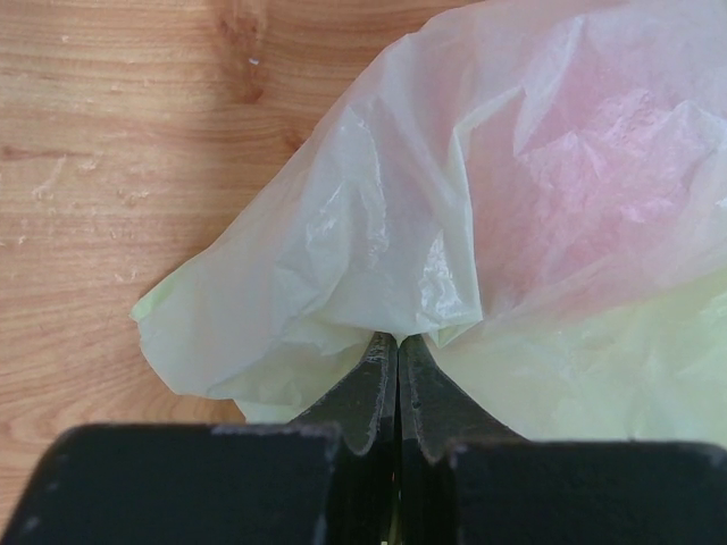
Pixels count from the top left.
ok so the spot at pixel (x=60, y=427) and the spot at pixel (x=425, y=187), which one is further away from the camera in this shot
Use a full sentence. Measured from the camera, the farther of the spot at pixel (x=60, y=427) and the spot at pixel (x=425, y=187) is the spot at pixel (x=60, y=427).
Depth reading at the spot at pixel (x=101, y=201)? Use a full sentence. The spot at pixel (x=101, y=201) lies at roughly 0.147 m from the camera.
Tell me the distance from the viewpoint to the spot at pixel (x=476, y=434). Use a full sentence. Looking through the camera, the spot at pixel (x=476, y=434) is about 0.073 m away.
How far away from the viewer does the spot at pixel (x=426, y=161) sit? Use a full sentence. Along the camera's viewing axis, the spot at pixel (x=426, y=161) is 0.129 m out.
